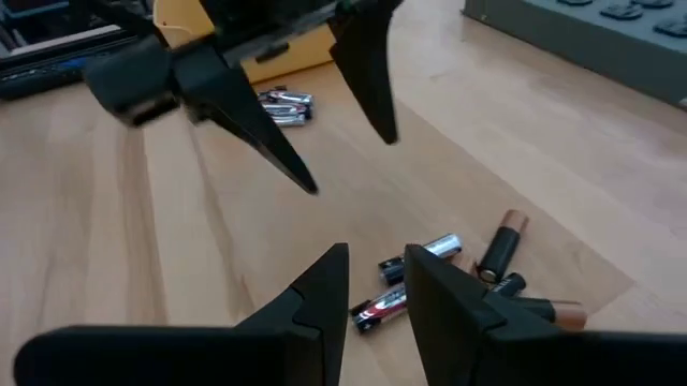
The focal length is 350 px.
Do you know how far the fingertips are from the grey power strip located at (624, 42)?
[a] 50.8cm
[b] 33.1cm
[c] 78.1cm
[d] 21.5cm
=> b
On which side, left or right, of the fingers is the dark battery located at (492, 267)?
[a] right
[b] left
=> a
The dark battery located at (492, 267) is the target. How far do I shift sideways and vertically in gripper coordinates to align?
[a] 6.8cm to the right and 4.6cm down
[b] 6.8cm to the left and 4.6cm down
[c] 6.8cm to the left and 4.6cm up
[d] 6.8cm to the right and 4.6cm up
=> a
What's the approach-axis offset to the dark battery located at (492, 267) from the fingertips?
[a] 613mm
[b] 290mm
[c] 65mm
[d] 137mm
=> c
